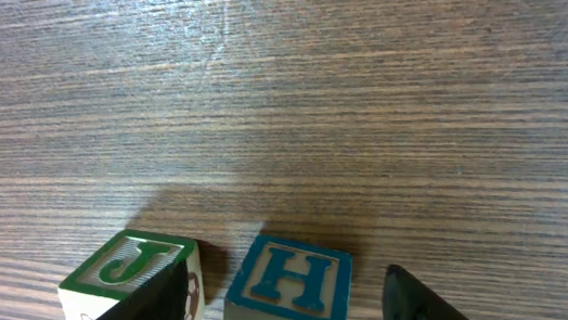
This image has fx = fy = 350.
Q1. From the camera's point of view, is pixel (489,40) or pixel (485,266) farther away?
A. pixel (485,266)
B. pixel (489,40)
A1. A

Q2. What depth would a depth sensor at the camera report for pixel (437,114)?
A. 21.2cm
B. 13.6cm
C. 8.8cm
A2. C

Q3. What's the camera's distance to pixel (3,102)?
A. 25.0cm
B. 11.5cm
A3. B

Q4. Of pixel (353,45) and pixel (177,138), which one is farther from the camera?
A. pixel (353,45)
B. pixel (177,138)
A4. B

